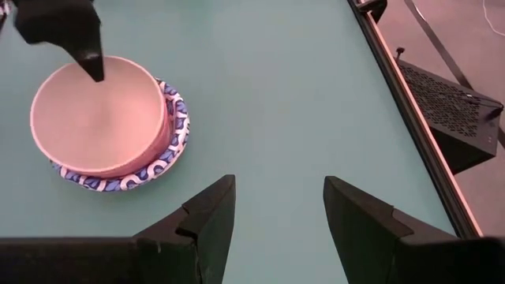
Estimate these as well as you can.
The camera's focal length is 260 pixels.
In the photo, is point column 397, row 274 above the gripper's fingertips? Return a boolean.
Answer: false
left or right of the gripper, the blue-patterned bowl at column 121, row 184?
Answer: left
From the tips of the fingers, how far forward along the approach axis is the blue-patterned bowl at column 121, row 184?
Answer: roughly 18.7 centimeters
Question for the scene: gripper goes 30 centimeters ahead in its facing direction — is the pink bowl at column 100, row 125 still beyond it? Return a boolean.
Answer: false
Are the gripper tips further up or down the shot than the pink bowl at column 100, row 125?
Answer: down
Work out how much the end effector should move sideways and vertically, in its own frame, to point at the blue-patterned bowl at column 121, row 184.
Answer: left: 18.1 centimeters, down: 10.4 centimeters
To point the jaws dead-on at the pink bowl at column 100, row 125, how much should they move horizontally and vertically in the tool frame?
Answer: left: 23.4 centimeters, down: 4.7 centimeters
